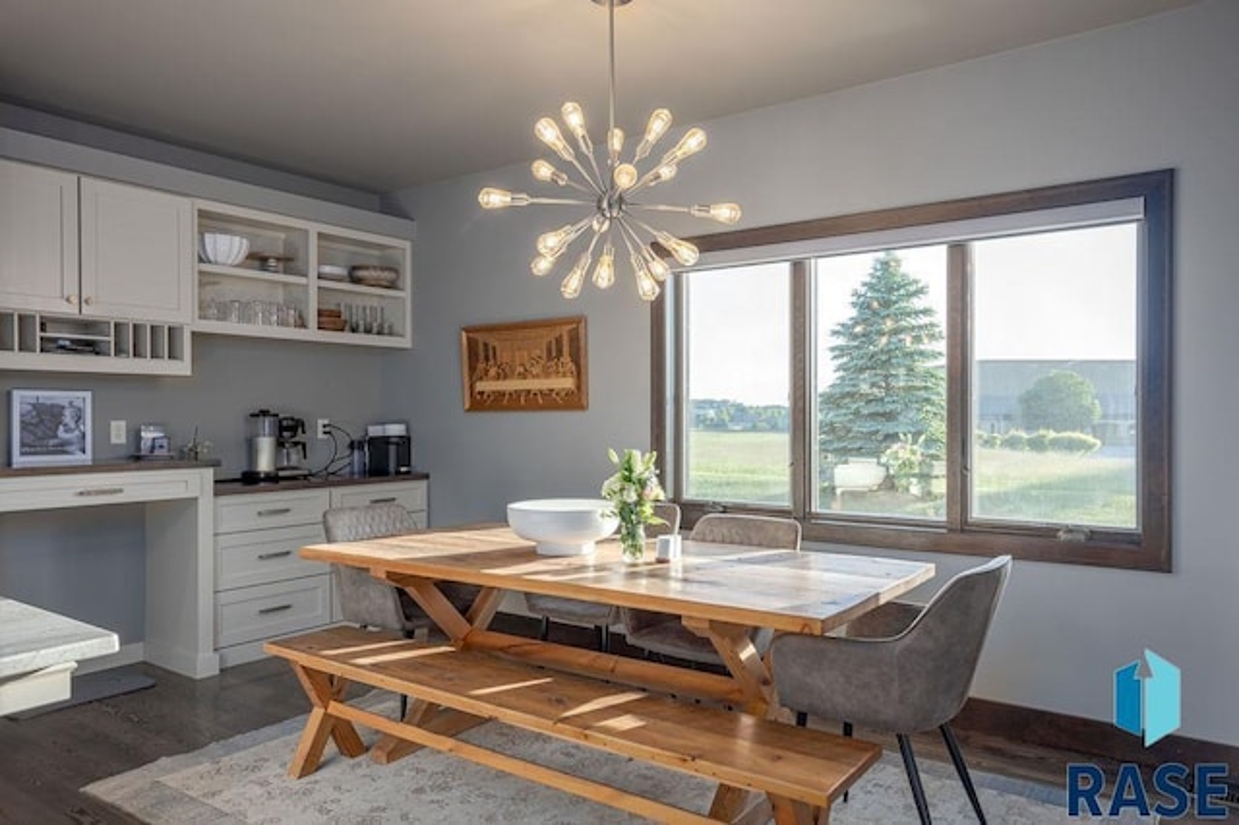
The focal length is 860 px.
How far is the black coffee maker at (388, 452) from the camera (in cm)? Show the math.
Endpoints: (387, 422), (387, 476)
Actual size ~ 32.9 cm
Apparent size = 476 - 422 = 54 px
Depth = focal length * actual size / apparent size = 860 * 32.9 / 54 = 524.0 cm
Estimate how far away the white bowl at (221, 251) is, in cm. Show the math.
Endpoints: (199, 247), (249, 251)
Actual size ~ 25.8 cm
Apparent size = sqrt((249 - 199)**2 + (251 - 247)**2) = 50 px
Depth = focal length * actual size / apparent size = 860 * 25.8 / 50 = 443.8 cm
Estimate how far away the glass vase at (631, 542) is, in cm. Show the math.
Endpoints: (633, 525), (633, 564)
Actual size ~ 12.4 cm
Apparent size = 564 - 525 = 39 px
Depth = focal length * actual size / apparent size = 860 * 12.4 / 39 = 273.4 cm
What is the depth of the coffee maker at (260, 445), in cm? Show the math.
Endpoints: (263, 409), (259, 482)
Actual size ~ 39.8 cm
Apparent size = sqrt((263 - 259)**2 + (482 - 409)**2) = 73 px
Depth = focal length * actual size / apparent size = 860 * 39.8 / 73 = 468.9 cm
